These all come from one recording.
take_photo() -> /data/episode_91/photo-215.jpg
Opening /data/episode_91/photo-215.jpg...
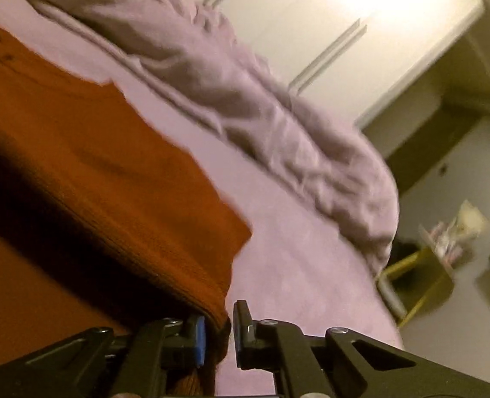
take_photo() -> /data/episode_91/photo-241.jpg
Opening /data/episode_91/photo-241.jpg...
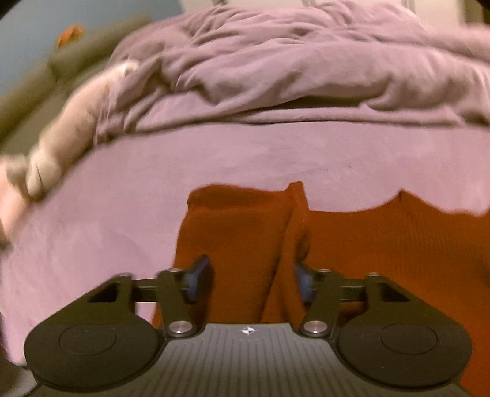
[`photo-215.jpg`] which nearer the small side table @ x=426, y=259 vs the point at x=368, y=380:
The point at x=368, y=380
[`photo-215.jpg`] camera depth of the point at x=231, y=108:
0.522m
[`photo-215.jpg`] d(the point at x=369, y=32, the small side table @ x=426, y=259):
1.593m
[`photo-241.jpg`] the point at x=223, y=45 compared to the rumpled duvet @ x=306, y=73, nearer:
The rumpled duvet @ x=306, y=73
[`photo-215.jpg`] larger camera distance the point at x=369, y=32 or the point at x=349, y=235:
The point at x=369, y=32
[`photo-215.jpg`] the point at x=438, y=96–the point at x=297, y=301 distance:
4.306m
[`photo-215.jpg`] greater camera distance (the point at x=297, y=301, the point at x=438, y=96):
The point at x=438, y=96
